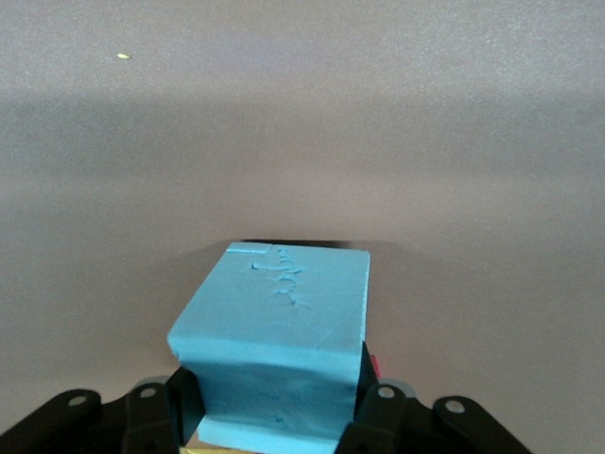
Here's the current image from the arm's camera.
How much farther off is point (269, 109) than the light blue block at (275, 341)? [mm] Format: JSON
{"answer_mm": 38}
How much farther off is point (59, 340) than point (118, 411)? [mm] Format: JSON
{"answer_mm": 79}
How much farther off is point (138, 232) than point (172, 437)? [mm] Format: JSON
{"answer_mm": 82}
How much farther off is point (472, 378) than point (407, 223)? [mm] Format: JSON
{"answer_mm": 30}
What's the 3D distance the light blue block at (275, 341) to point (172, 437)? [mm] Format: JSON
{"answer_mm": 37}
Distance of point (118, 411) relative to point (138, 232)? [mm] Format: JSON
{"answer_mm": 82}
